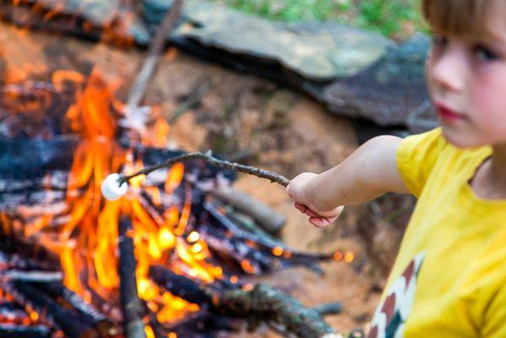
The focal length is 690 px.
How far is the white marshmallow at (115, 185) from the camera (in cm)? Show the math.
Opposite edges: (100, 186), (128, 186)
Physical span ~ 7.7 cm
Span in the image = 128 - 100 = 28 px
Distance from the camera = focal length * physical span / span in the image = 690 * 7.7 / 28 = 189.8 cm
